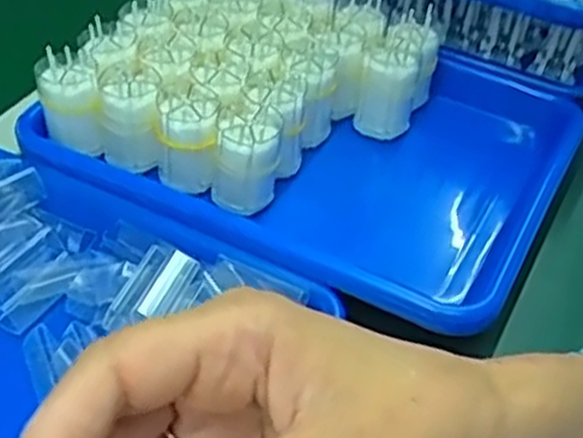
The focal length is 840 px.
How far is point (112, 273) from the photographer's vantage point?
0.482 metres

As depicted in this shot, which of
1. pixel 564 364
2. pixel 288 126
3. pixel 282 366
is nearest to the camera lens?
pixel 282 366

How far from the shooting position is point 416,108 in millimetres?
611

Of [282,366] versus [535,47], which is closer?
[282,366]

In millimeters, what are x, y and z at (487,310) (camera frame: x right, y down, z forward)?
(107, 50, 459)

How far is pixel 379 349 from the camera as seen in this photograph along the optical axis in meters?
0.219

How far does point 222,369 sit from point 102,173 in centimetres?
33.8

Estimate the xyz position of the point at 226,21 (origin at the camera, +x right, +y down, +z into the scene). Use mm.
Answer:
(-46, -138, 586)

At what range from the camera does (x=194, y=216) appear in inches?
19.42

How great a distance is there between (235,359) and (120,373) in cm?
3.0

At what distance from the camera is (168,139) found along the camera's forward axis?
514mm

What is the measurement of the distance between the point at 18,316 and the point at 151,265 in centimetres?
7.8

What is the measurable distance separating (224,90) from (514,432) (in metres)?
0.349

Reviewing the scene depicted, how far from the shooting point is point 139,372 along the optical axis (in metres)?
0.191

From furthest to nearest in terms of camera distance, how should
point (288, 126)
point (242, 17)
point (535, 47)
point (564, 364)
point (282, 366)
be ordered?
point (535, 47) → point (242, 17) → point (288, 126) → point (564, 364) → point (282, 366)

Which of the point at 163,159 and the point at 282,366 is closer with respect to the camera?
the point at 282,366

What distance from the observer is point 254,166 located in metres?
0.501

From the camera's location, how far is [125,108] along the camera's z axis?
519 mm

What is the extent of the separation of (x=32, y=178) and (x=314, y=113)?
188mm

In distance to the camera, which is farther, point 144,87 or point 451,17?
point 451,17

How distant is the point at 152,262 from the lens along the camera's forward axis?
1.564 feet

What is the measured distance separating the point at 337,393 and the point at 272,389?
0.053 ft

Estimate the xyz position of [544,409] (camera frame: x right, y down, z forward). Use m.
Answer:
(0.070, 0.053, 0.233)
